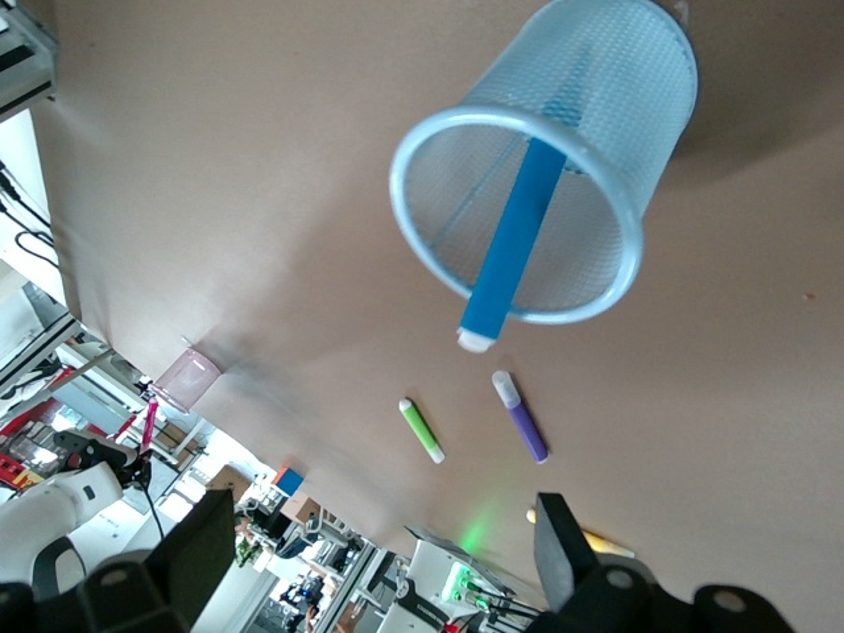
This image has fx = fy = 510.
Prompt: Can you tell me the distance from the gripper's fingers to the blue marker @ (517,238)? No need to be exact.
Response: 10 cm

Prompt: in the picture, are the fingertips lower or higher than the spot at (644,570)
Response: higher

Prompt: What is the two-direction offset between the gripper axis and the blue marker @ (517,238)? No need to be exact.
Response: right by 5 cm / up by 9 cm

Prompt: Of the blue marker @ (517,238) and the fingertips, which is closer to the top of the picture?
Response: the blue marker @ (517,238)

